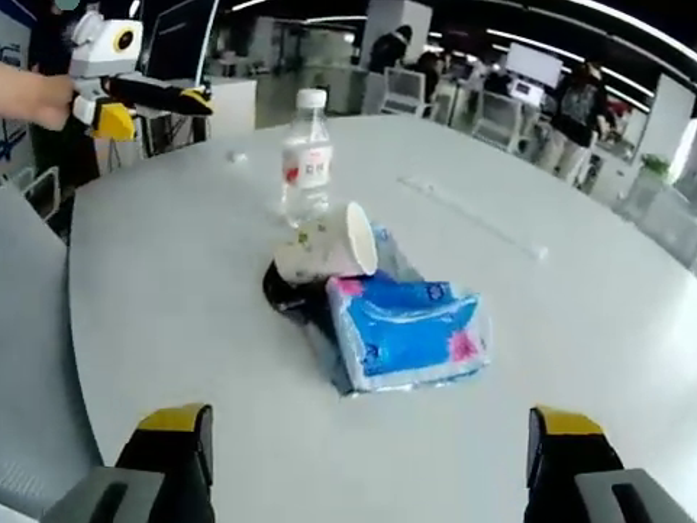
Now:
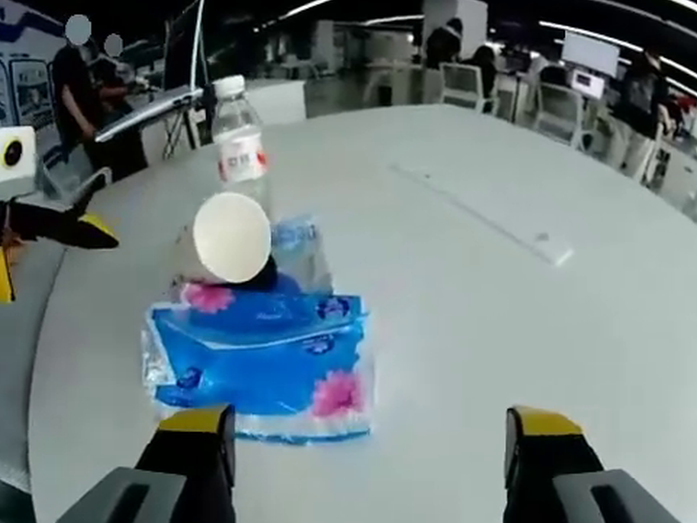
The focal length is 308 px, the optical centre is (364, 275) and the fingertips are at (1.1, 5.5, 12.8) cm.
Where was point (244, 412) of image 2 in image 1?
[415, 367]
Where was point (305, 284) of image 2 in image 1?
[395, 277]
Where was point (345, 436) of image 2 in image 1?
[469, 375]
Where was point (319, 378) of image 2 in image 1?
[450, 338]
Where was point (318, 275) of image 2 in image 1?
[402, 269]
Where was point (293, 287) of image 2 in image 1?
[390, 279]
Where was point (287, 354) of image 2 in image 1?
[434, 324]
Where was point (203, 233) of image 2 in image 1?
[352, 235]
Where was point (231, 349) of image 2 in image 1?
[409, 322]
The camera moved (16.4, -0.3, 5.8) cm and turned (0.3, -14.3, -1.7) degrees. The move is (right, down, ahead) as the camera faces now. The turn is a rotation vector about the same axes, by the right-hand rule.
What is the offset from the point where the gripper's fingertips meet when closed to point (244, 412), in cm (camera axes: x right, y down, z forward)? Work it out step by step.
Same point in image 1: (415, 367)
Lens distortion: too large to triangulate
Depth ≈ 15.7 cm
Right of the camera ≈ -7.1 cm
Down from the camera ≈ 8.0 cm
Offset = (right, down, depth) − fingertips = (-7.1, 8.0, 15.7) − (1.1, 5.5, 12.8) = (-8.2, 2.5, 2.9) cm
Between the fingers? no
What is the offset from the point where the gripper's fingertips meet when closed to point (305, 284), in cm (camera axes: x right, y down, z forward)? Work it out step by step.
Same point in image 1: (395, 277)
Lens distortion: small
Without the rotation = (395, 277) rotated by (-0.3, 14.3, 1.7) degrees = (476, 281)
Parallax in x = 476 − 305 = 171 px
Pixels from centre = 476 − 364 = 112 px
Depth = (focal length × move right − pixels from centre × move ahead) ÷ parallax = (308 × 16.4 − 112 × 5.8) ÷ 171 = (5051.2 − 649.6) ÷ 171 = 4401.6 ÷ 171 = 25.7 cm
Right of the camera ≈ -5.1 cm
Down from the camera ≈ 0.7 cm
Offset = (right, down, depth) − fingertips = (-5.1, 0.7, 25.7) − (1.1, 5.5, 12.8) = (-6.2, -4.8, 12.9) cm
Between the fingers? no
